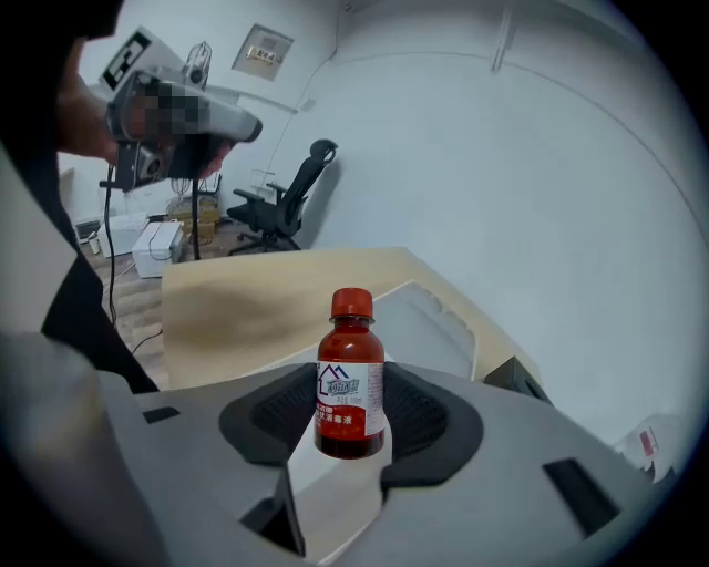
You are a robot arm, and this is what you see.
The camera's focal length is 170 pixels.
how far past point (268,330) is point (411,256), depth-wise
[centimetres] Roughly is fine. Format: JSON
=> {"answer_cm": 64}
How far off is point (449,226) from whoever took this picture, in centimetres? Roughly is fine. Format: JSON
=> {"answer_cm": 81}
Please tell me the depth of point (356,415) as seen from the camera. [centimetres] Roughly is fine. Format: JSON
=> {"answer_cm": 8}
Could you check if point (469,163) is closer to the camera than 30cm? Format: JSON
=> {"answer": false}
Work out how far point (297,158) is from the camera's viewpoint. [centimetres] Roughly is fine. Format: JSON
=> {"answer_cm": 150}
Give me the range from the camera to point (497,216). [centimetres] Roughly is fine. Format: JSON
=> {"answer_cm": 64}
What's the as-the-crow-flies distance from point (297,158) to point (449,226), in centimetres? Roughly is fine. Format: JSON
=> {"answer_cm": 165}
